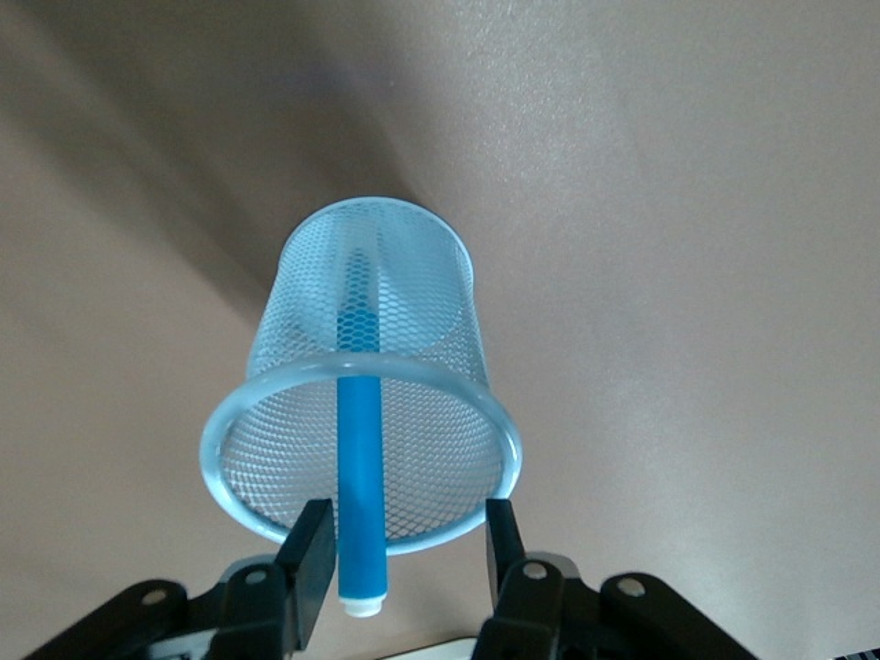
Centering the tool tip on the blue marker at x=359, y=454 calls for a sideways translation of 0.015m to the left.
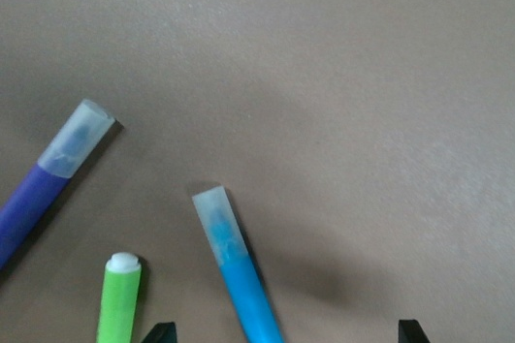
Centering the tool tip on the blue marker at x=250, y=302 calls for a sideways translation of 0.018m to the left.
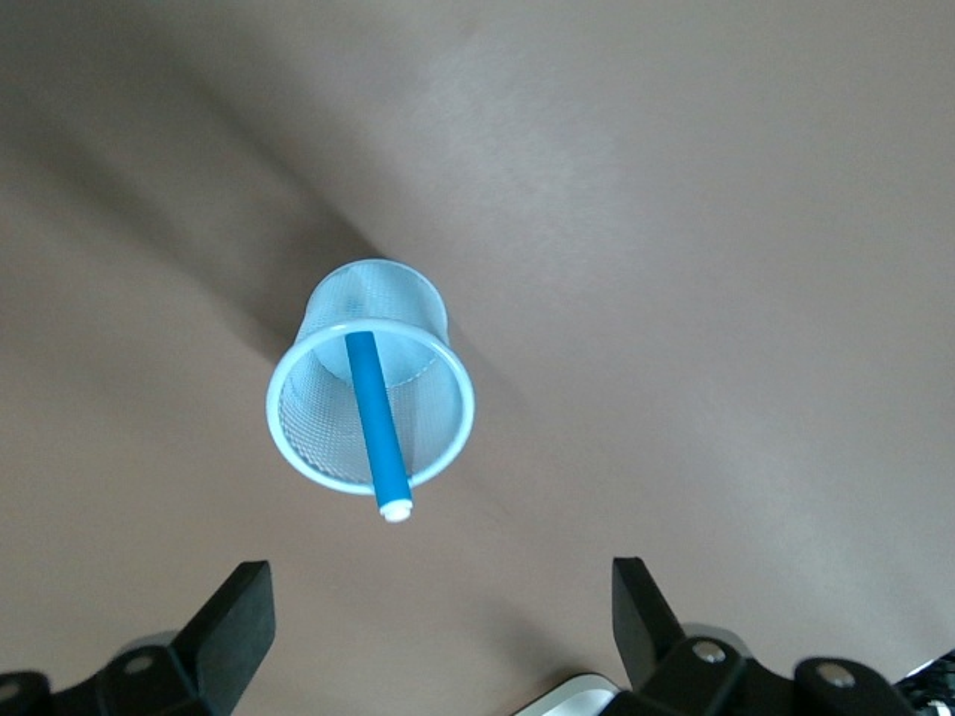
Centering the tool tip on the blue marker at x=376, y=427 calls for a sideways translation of 0.036m to the left.
